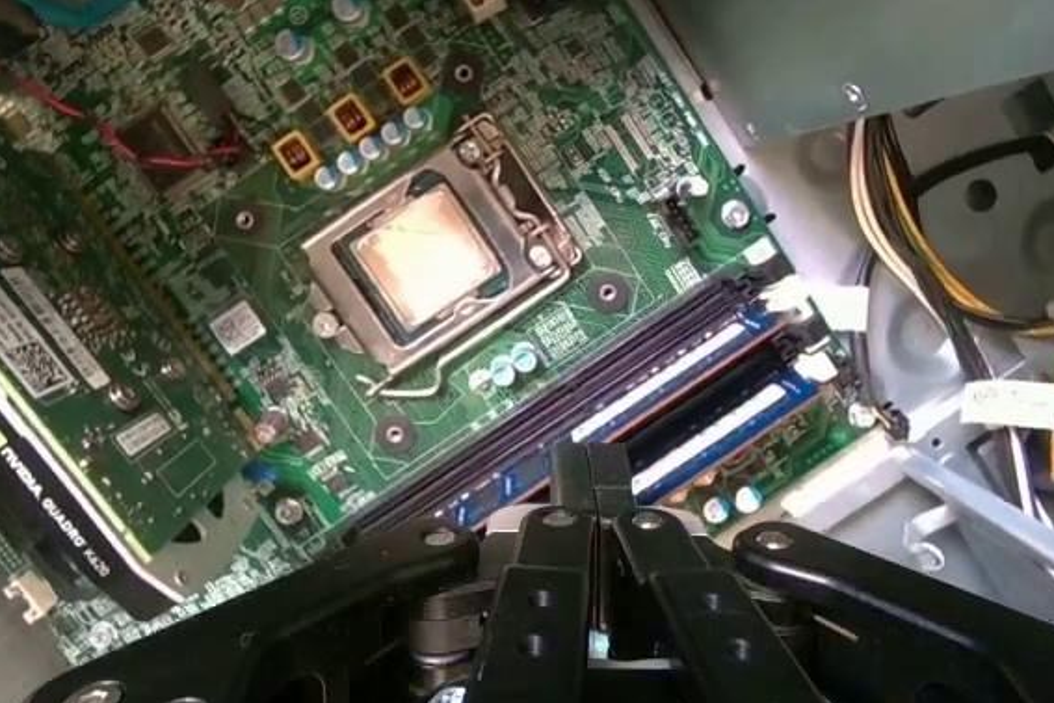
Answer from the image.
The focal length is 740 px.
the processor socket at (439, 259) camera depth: 20.7 centimetres.
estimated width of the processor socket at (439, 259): 6.7 centimetres.
